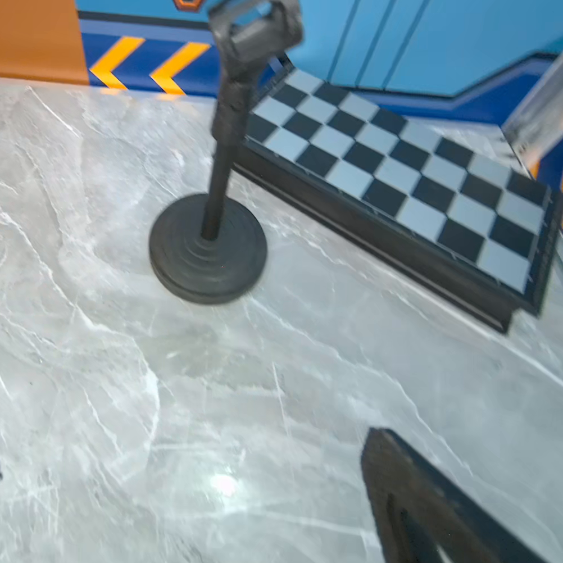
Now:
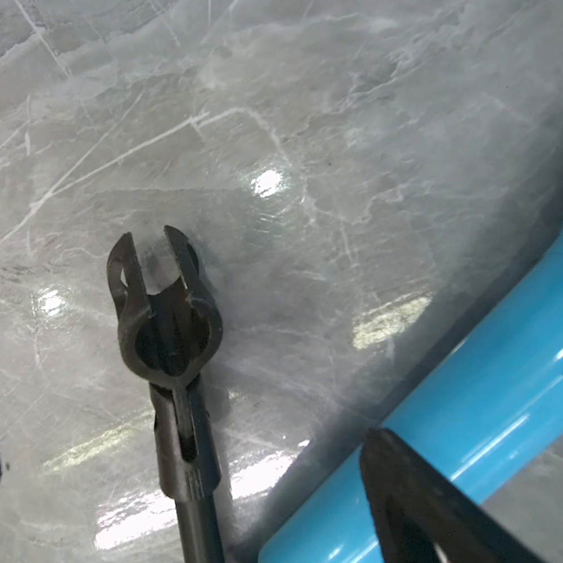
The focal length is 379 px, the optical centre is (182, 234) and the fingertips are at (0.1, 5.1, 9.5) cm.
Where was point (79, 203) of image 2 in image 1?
[262, 532]
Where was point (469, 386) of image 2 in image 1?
out of view
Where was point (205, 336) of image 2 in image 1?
out of view
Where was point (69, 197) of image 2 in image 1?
[256, 522]
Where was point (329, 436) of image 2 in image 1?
out of view
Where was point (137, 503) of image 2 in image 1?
out of view
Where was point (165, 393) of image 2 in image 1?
out of view
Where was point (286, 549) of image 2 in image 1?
out of view
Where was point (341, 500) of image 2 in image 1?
out of view
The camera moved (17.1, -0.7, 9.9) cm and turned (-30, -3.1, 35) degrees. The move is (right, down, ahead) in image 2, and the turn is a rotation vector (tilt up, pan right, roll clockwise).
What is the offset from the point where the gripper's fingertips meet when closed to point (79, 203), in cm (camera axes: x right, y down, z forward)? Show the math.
Same point in image 1: (262, 532)
Lens distortion: small
With the camera's turn undone = (262, 532) rotated by (30, 3.1, -35) degrees = (346, 217)
Shift in x = 346 - 79 = 267 px
Pixels from centre = 346 - 182 = 164 px
Depth = (focal length · move right - pixels from centre · move ahead) / shift = (379 · 17.1 - 164 · 9.9) / 267 = (6480.9 - 1623.6) / 267 = 4857.3 / 267 = 18.2 cm
Right of the camera = (x - centre x) · depth / focal length = (79 - 182) · 18.2 / 379 = -4.9 cm
Down from the camera = (y - centre y) · depth / focal length = (203 - 234) · 18.2 / 379 = -1.5 cm
Offset = (right, down, depth) - fingertips = (-4.9, -1.5, 18.2) - (0.1, 5.1, 9.5) = (-5.0, -6.6, 8.7) cm
Is that point where the fingertips would close? no
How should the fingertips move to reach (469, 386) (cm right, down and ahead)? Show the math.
Same point in image 1: out of view, so can't triangulate
Estimated depth ≈ 12.6 cm
Right of the camera ≈ 9.6 cm
Down from the camera ≈ 4.7 cm
Offset = (right, down, depth) - fingertips = (9.6, 4.7, 12.6) - (0.1, 5.1, 9.5) = (9.5, -0.4, 3.1) cm
Is that point where the fingertips would close? no
